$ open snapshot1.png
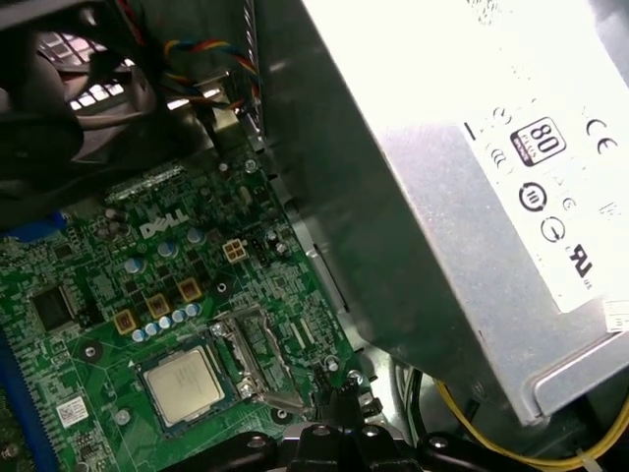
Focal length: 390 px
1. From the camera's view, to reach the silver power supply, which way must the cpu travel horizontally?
Right.
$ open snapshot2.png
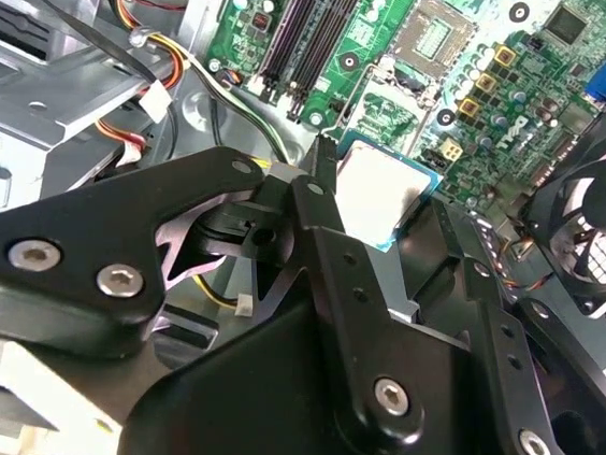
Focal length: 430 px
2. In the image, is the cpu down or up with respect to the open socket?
Down.
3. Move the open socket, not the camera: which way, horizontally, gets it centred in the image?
Left.
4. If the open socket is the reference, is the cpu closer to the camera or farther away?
Closer.
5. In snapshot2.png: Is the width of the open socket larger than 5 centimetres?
Nope.
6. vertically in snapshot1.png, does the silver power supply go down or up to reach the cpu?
Down.
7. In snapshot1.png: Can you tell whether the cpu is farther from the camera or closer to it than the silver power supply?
Farther.
